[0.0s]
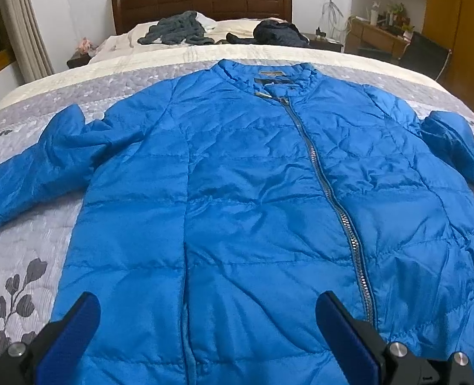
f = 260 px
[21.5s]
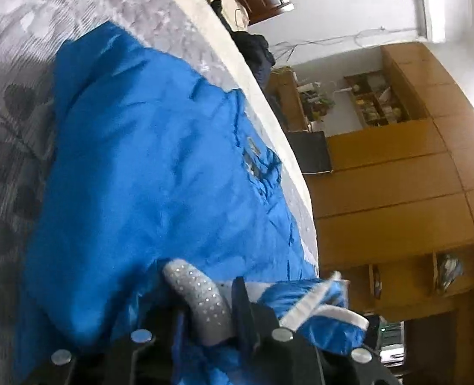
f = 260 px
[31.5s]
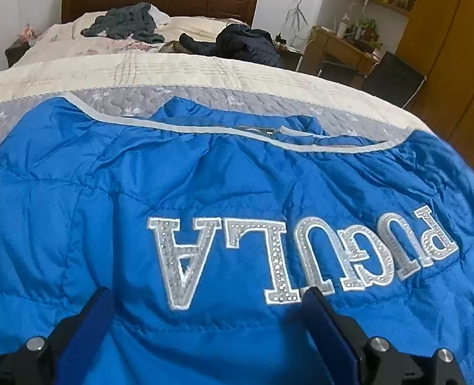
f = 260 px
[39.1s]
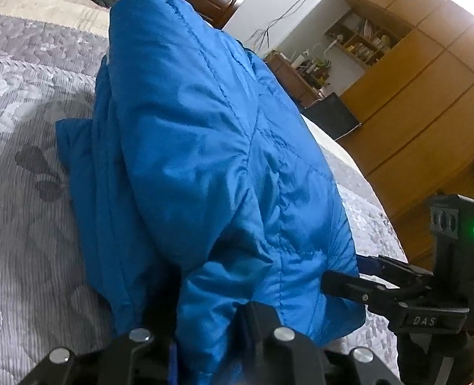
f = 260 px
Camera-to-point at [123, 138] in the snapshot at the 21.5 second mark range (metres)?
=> about 0.093 m
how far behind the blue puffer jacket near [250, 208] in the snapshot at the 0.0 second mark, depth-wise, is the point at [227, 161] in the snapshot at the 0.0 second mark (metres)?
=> about 0.040 m
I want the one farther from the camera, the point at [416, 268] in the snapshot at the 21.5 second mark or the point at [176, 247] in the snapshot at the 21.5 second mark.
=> the point at [416, 268] in the snapshot at the 21.5 second mark
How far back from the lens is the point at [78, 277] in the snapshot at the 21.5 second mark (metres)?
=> about 0.072 m
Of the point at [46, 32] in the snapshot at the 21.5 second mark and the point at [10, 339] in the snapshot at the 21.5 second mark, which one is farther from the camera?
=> the point at [46, 32] in the snapshot at the 21.5 second mark
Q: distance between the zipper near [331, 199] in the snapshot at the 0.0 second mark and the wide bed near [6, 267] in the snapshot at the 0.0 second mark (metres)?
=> about 0.320 m
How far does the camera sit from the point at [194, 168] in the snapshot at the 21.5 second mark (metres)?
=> about 0.155 m
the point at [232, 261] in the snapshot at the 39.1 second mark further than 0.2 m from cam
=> no
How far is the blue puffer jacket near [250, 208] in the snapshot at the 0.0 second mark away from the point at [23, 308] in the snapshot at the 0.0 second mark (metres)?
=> about 0.216 m
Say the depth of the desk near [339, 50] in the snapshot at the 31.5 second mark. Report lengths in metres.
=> about 2.158 m
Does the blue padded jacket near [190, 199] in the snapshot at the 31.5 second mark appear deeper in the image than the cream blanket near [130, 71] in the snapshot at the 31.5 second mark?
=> no
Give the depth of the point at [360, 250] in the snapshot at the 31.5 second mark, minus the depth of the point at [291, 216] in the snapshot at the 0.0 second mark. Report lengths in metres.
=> -0.067 m
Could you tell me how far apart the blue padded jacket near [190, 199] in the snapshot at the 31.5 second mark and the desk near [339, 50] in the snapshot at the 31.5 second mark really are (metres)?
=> about 2.683 m
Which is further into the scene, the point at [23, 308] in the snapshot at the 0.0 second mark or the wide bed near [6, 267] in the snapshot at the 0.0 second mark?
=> the wide bed near [6, 267] in the snapshot at the 0.0 second mark
